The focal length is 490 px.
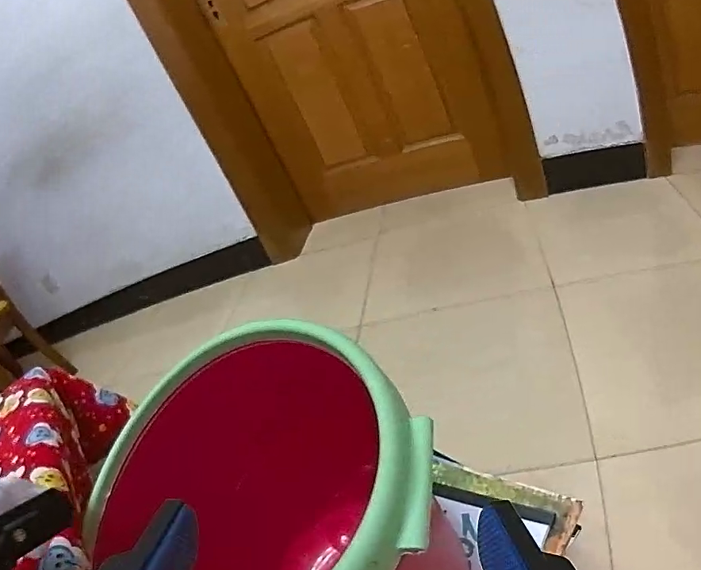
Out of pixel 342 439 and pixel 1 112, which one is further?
pixel 1 112

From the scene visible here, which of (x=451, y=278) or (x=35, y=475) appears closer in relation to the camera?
(x=35, y=475)

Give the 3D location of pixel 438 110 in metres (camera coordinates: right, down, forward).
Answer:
(0.297, -0.603, 1.591)

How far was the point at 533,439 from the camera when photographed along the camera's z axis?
0.786m

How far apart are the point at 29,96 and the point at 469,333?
1741 mm

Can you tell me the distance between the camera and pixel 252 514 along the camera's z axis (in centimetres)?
41.0

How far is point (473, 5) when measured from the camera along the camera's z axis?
117.9 cm

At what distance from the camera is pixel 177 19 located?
1.351m

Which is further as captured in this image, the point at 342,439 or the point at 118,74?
the point at 118,74

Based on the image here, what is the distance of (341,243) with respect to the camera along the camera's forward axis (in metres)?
1.704

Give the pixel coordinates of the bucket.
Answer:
[393,495]

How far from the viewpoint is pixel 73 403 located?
0.487m

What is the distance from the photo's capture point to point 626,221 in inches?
47.42

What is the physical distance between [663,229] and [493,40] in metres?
0.681

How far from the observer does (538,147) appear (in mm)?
1388

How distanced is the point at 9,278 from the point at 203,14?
5.082 ft

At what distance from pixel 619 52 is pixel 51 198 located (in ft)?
6.799

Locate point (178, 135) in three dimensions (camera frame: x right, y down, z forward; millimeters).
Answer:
(-568, -525, 1546)
